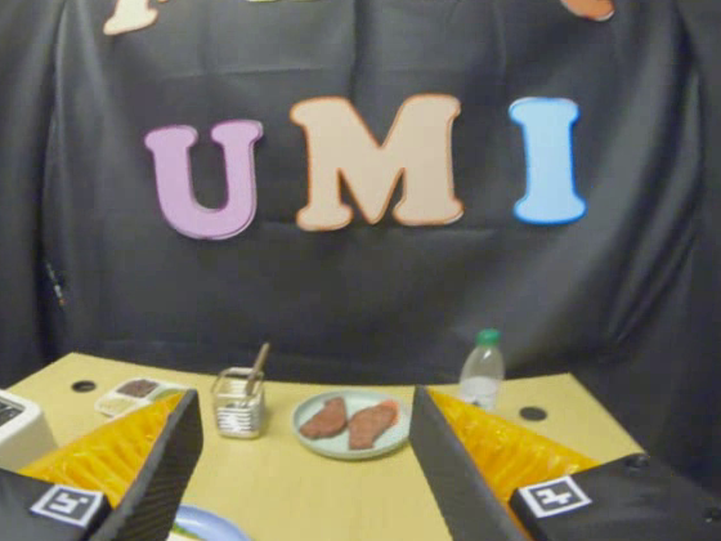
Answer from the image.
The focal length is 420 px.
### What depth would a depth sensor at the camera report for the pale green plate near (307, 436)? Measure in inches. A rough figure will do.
24 inches

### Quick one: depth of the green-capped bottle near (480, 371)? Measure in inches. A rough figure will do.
22 inches

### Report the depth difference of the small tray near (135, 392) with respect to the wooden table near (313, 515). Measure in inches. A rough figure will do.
9 inches

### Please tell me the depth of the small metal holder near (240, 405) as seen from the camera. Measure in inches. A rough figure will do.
24 inches

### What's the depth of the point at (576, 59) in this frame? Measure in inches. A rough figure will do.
28 inches

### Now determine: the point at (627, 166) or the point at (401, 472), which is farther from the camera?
the point at (627, 166)

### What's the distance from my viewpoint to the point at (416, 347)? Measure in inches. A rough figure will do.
35 inches

